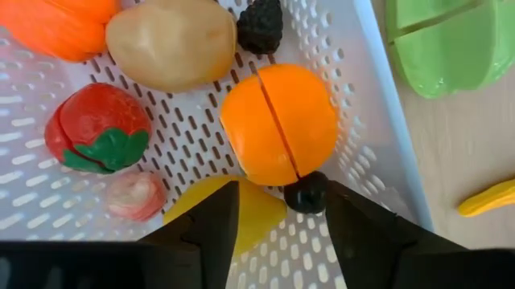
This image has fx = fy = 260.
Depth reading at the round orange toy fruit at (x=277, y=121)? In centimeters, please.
9.9cm
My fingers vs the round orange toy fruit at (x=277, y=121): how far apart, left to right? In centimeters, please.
0.4cm to the left
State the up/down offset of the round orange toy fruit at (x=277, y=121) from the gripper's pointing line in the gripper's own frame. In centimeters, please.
3.1cm up
